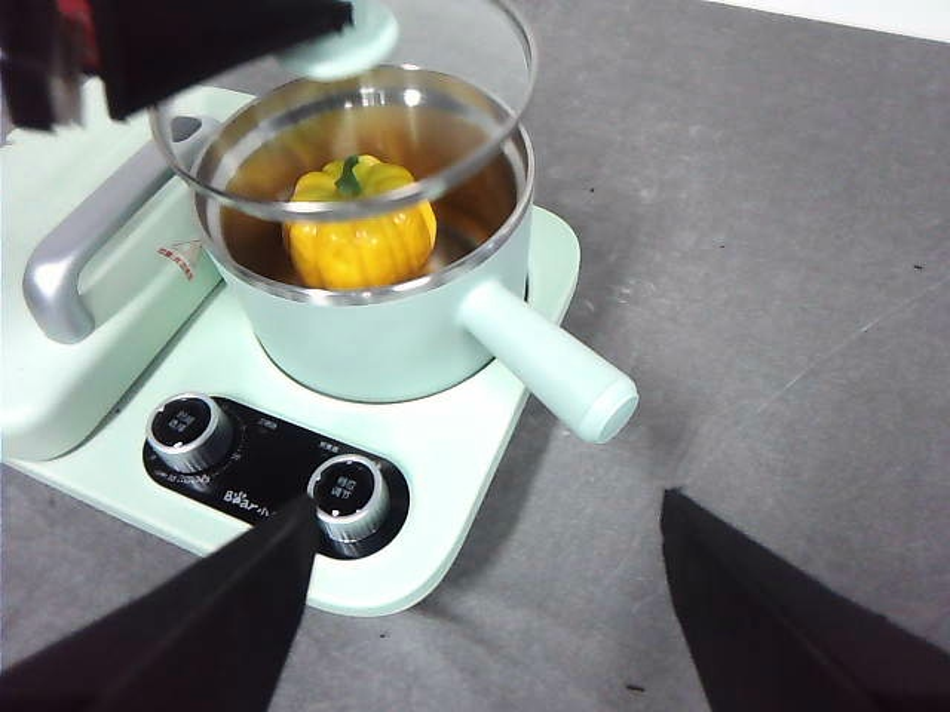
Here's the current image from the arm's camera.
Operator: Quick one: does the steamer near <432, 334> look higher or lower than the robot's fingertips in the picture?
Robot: Higher.
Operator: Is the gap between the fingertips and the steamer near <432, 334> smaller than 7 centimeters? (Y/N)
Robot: N.
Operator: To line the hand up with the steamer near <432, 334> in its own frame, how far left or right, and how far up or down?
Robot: 2.5 centimeters to the left and 2.7 centimeters down.
